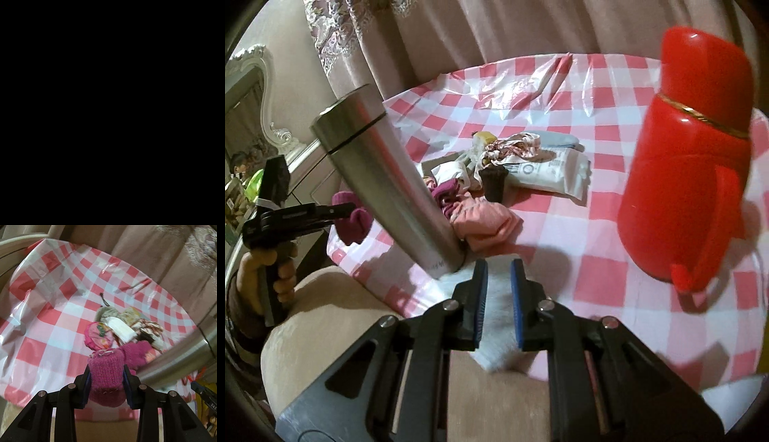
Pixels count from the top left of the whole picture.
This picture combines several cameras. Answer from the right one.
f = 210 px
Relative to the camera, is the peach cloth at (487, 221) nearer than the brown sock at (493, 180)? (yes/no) Yes
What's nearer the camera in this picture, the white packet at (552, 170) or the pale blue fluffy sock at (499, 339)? pale blue fluffy sock
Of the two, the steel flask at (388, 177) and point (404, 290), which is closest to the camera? steel flask at (388, 177)
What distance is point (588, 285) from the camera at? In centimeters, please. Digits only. 19
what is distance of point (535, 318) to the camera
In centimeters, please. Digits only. 7
